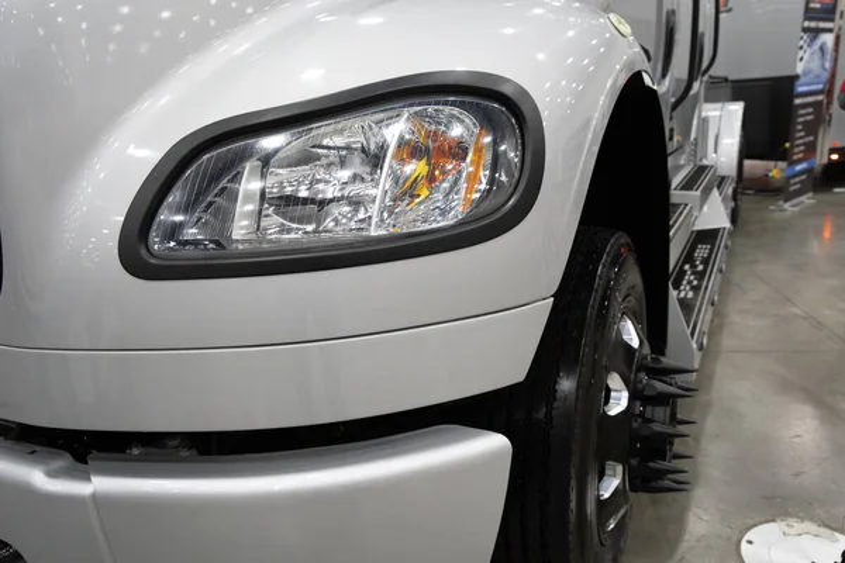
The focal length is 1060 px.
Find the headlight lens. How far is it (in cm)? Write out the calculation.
Position in the image: (345, 179)
Edge pixels: (154, 221), (520, 142)
Span in pixels = √((520 - 154)² + (221 - 142)²) = 374 px
True span ≈ 54.5 cm
Depth = focal length × true span / span in pixels = 1060 × 54.5 / 374 = 154.5 cm
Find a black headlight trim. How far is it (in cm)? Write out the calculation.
Position in the image: (355, 252)
Edge pixels: (123, 231), (541, 138)
Span in pixels = √((541 - 123)² + (231 - 138)²) = 428 px
True span ≈ 61.4 cm
Depth = focal length × true span / span in pixels = 1060 × 61.4 / 428 = 152.1 cm
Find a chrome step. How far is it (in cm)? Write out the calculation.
Position in the image: (700, 280)
Edge pixels: (696, 363), (709, 230)
Span in pixels = √((709 - 696)² + (363 - 230)²) = 134 px
True span ≈ 42.2 cm
Depth = focal length × true span / span in pixels = 1060 × 42.2 / 134 = 333.8 cm
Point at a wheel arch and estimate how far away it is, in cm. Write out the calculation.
Position in the image: (635, 190)
Edge pixels: (627, 80), (655, 351)
Span in pixels = √((655 - 627)² + (351 - 80)²) = 272 px
True span ≈ 57.3 cm
Depth = focal length × true span / span in pixels = 1060 × 57.3 / 272 = 223.3 cm
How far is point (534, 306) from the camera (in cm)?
156.6
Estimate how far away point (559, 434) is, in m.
1.665
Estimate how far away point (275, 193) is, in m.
1.539
